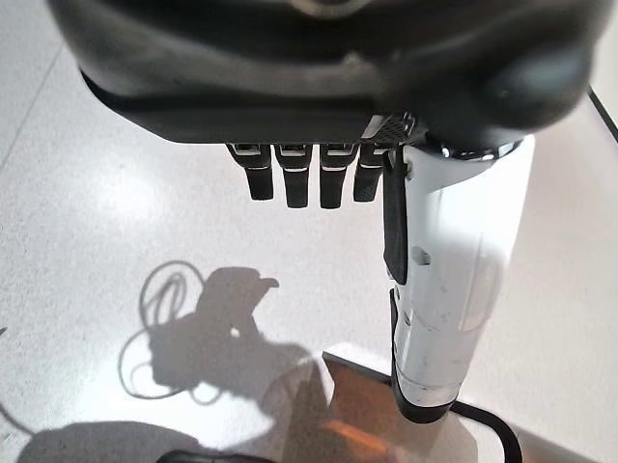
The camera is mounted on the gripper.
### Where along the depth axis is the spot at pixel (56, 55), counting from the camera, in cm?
The depth is 55.4 cm.

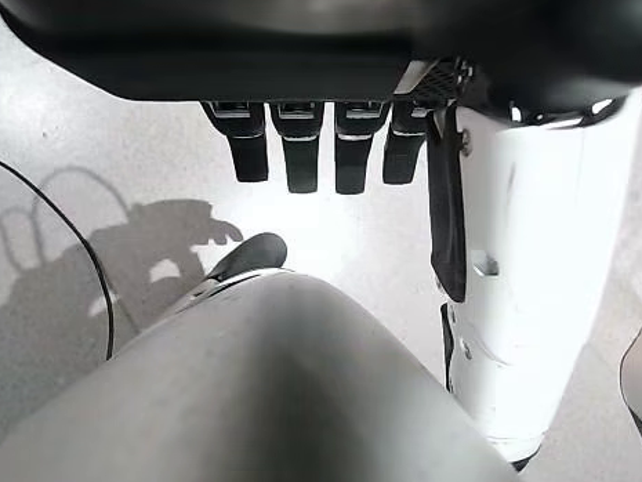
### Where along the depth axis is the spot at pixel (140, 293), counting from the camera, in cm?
The depth is 56.2 cm.

